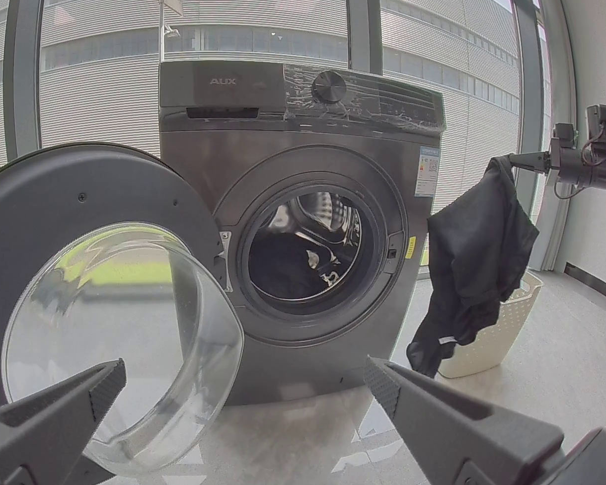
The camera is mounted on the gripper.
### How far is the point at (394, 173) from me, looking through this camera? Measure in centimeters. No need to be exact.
52 centimeters.

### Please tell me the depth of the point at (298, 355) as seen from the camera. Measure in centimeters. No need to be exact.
62 centimeters.

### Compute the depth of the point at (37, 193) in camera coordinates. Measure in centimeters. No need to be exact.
13 centimeters.

